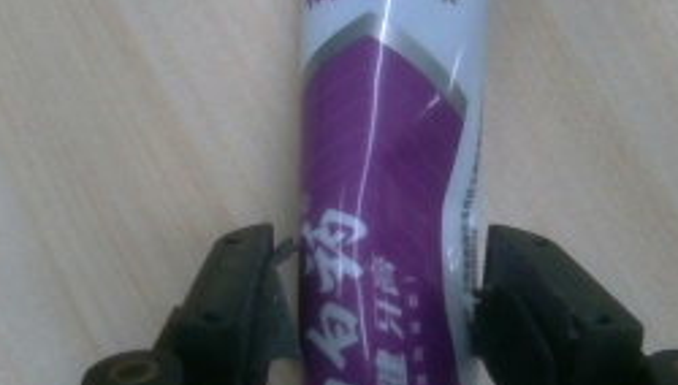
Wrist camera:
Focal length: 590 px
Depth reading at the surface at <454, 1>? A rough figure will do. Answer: Approximately 104 mm.
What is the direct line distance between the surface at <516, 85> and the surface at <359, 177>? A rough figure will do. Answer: Approximately 53 mm.
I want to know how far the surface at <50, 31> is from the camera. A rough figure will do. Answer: Approximately 123 mm.
